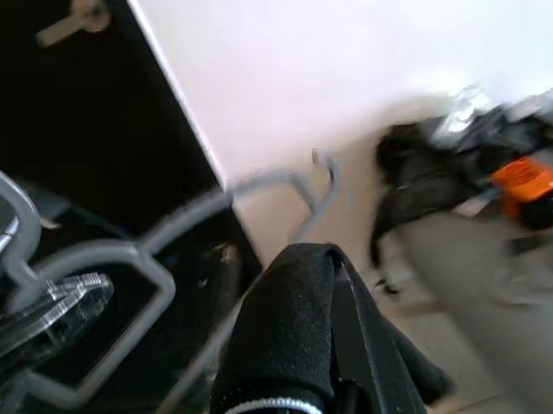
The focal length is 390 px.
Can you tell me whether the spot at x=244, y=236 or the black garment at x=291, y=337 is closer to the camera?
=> the black garment at x=291, y=337
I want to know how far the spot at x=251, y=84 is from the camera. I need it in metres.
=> 0.695 metres
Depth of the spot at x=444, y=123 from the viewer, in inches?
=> 27.0 inches
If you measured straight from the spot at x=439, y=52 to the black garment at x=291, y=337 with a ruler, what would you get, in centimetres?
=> 77.2 centimetres
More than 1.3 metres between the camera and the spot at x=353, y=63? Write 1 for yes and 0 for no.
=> 0
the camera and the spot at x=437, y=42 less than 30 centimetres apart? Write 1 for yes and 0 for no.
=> 0
